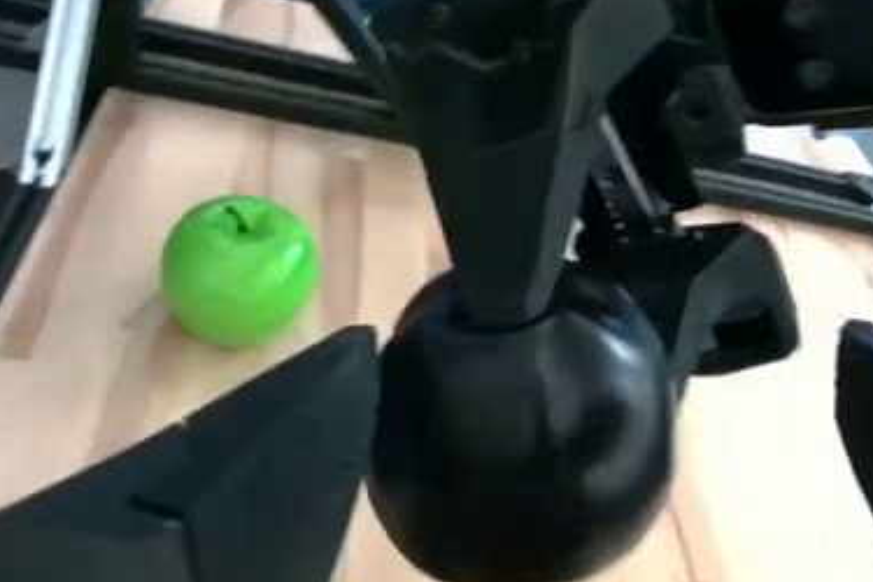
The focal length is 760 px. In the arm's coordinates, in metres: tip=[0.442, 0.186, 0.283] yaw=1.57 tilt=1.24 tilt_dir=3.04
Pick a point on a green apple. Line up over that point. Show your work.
Green apple: at (240, 245)
Where the gripper would land: (601, 415)
Offset right in the image: about -0.115 m
Offset up in the image: about 0.232 m
Image right, in the arm's axes = (cos(yaw), sin(yaw)) = (cos(1.57), sin(1.57)) = (0.001, 1.000)
Image up, in the arm's axes = (-sin(yaw), cos(yaw)) = (-1.000, 0.001)
Move = offset right * image right + offset up * image up = -0.115 * (0.001, 1.000) + 0.232 * (-1.000, 0.001) = (-0.232, -0.115) m
Goal = tip + move = (0.442, 0.186) + (-0.232, -0.115) = (0.210, 0.071) m
Length of the move = sqrt((-0.232)^2 + (-0.115)^2) = 0.259 m
Lined up before the move (within 0.02 m)? 0.259 >= 0.02, so no
